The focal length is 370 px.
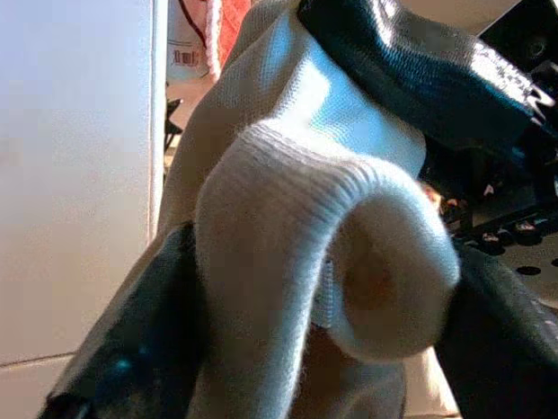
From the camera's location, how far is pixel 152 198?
0.855 ft

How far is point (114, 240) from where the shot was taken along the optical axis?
0.251m

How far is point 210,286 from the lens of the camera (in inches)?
2.67

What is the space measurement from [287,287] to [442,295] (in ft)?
0.108

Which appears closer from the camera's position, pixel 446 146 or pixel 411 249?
pixel 411 249

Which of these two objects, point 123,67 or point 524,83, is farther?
point 123,67

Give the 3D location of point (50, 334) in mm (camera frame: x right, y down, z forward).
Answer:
(-149, 82, 240)

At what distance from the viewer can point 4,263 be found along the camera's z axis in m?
0.221

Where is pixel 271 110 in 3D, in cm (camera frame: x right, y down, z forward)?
(-0.2, -2.2, 8.1)

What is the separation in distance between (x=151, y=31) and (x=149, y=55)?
0.015 metres

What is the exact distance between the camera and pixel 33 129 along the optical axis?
217 millimetres

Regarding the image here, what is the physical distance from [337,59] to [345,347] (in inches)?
2.60

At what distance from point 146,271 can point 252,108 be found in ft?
0.146

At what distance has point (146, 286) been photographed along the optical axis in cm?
6.3

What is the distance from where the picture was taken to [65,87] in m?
0.222

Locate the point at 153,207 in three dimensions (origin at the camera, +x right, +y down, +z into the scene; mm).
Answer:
(-89, -2, 262)

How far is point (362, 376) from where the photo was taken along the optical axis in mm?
86

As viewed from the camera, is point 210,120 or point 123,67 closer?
point 210,120

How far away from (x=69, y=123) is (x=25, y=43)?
47 mm

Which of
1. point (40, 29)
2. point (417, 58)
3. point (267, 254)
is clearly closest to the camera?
point (267, 254)

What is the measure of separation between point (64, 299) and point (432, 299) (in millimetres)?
245

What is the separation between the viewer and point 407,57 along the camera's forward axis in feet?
0.272

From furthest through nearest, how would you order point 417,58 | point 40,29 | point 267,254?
point 40,29, point 417,58, point 267,254
